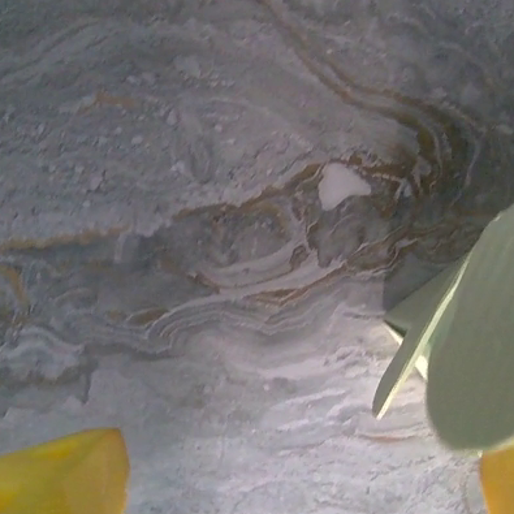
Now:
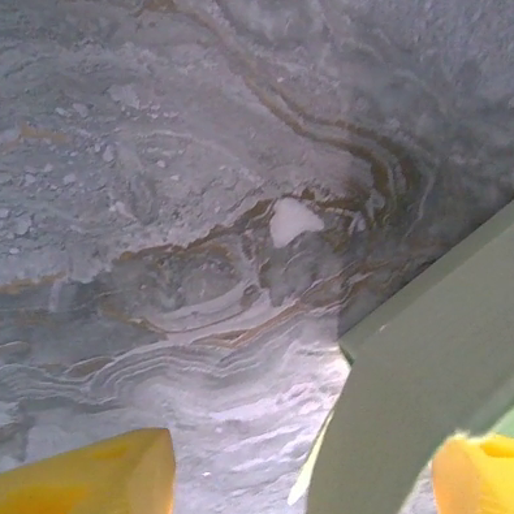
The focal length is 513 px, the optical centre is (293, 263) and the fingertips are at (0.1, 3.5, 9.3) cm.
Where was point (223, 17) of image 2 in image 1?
out of view
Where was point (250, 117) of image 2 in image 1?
[301, 86]
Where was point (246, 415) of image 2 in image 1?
[293, 374]
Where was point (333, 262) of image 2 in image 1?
[380, 226]
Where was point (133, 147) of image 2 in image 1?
[194, 112]
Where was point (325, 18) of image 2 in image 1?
out of view
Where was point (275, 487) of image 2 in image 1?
[320, 450]
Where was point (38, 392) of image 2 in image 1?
[101, 337]
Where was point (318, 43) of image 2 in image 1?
[365, 17]
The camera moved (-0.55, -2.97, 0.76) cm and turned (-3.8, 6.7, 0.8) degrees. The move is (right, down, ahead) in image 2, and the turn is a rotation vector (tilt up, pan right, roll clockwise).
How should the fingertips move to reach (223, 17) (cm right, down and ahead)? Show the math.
In image 1: out of view, so can't triangulate
Depth ≈ 18.3 cm
Right of the camera ≈ -2.6 cm
Down from the camera ≈ -8.9 cm
From the fingertips = (right, down, depth) − fingertips = (-2.6, -8.9, 18.3) − (0.1, 3.5, 9.3) = (-2.7, -12.4, 9.0) cm
Between the fingers? no
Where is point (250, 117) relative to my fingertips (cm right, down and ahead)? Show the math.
In image 1: (301, 86)
Lens distortion: small
With the camera's turn undone = (301, 86) rotated by (3.8, -6.7, -0.8) degrees = (237, 46)
Parallax in y = 46 − 117 = -71 px
Pixels from centre = 46 − 263 = -217 px
Depth = (focal length × move down − pixels from centre × move ahead) ÷ parallax = (513 × (-2.97) − (-217) × 0.76) ÷ (-71) = (-1523.61 − (-164.92)) ÷ (-71) = -1358.69 ÷ (-71) = 19.1 cm
Right of the camera = (x − centre x) × depth ÷ focal length = (250 − 293) × 19.1 ÷ 513 = -1.6 cm
Down from the camera = (y − centre y) × depth ÷ focal length = (117 − 263) × 19.1 ÷ 513 = -5.4 cm
From the fingertips = (right, down, depth) − fingertips = (-1.6, -5.4, 19.1) − (0.1, 3.5, 9.3) = (-1.7, -8.9, 9.8) cm
Between the fingers? no
